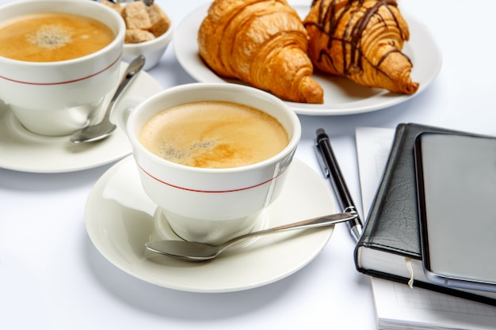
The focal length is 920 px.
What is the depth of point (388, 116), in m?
0.711
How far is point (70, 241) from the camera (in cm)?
57.1
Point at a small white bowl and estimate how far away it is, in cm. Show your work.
Position in the image: (149, 49)
Edges: (123, 60), (173, 35)
Size in the image = √((173 - 123)² + (60 - 35)²) = 56 px
Physical size ≈ 4.5 cm
Depth = focal length · physical size / size in the image = 920 · 4.5 / 56 = 73.9 cm
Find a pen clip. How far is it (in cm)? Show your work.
Position in the image: (321, 160)
Edges: (315, 140), (327, 176)
Size in the image = √((327 - 315)² + (176 - 140)²) = 38 px
Physical size ≈ 2.7 cm
Depth = focal length · physical size / size in the image = 920 · 2.7 / 38 = 65.4 cm
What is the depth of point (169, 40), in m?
0.752
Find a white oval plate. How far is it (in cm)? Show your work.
Position in the image: (234, 265)
Edges: (87, 229), (330, 237)
Size in the image = √((330 - 87)² + (237 - 229)²) = 243 px
Physical size ≈ 14.4 cm
Depth = focal length · physical size / size in the image = 920 · 14.4 / 243 = 54.5 cm
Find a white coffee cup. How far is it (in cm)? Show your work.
Position in the image: (212, 187)
Edges: (179, 235), (252, 88)
Size in the image = √((252 - 179)² + (235 - 88)²) = 164 px
Physical size ≈ 9.4 cm
Depth = focal length · physical size / size in the image = 920 · 9.4 / 164 = 52.7 cm
